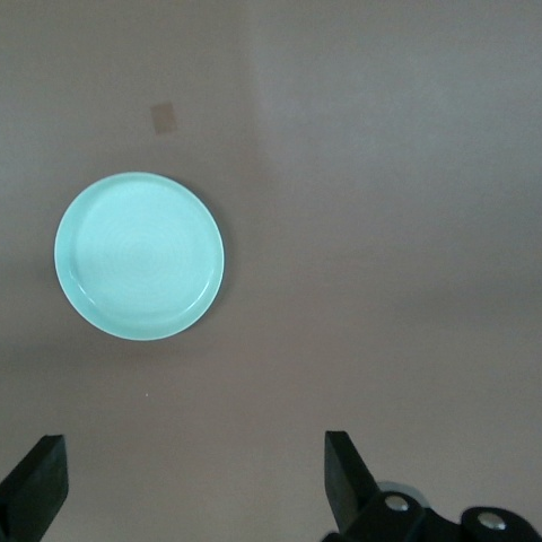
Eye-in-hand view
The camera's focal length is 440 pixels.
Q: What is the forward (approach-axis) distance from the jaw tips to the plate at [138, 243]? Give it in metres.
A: 0.330
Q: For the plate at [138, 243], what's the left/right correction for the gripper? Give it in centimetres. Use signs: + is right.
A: -8.8
